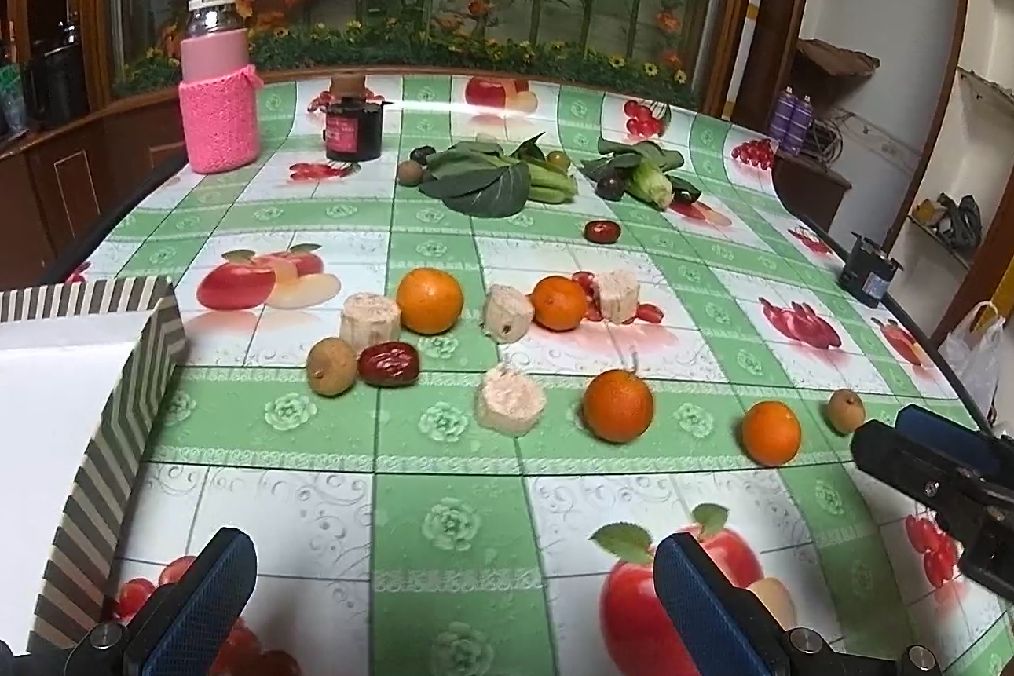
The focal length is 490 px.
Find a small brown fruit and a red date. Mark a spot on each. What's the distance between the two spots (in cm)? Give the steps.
Small brown fruit: pixel (331, 366), depth ≈ 20.0 cm
Red date: pixel (387, 364), depth ≈ 20.8 cm
Gap in the image plane ≈ 2.3 cm
Depth gap = 20.8 - 20.0 = 0.8 cm
Total distance = √(gap in the image plane² + depth gap²) = √(2.3² + 0.8²) = 2.4 cm
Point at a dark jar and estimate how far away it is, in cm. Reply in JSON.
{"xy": [353, 125], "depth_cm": 39.9}
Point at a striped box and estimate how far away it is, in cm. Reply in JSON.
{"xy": [91, 459], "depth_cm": 12.4}
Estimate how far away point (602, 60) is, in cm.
109.9
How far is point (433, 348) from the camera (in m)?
0.24
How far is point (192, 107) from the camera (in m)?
0.34
